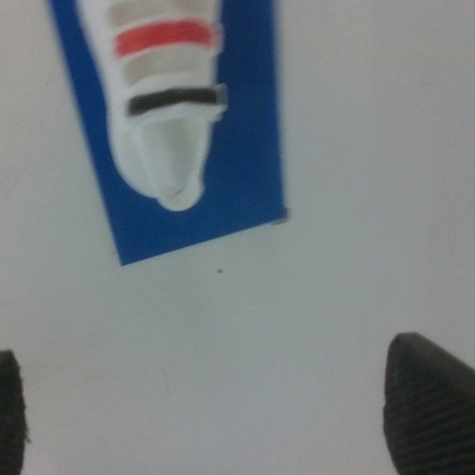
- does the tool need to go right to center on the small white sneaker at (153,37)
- No
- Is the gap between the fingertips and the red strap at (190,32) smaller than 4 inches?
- No
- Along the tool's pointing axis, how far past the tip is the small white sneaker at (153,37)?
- 5.7 inches
